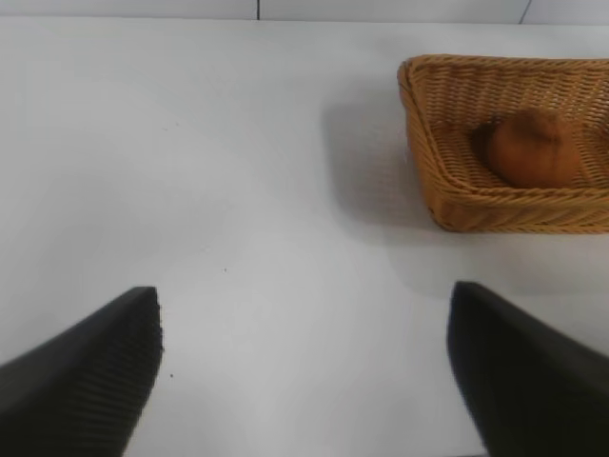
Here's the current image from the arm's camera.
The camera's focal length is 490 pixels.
**What's the camera's distance to point <85, 61>?
1: 15.3 inches
2: 34.3 inches
3: 22.9 inches
4: 10.2 inches**
3

**Which of the two, point <432, 57> or point <428, 166>, is further from the camera?
1: point <428, 166>
2: point <432, 57>**
2

**What's the depth of point <422, 29> in this frame?
1: 124.0 inches
2: 74.9 inches
3: 45.3 inches
4: 27.4 inches**
4

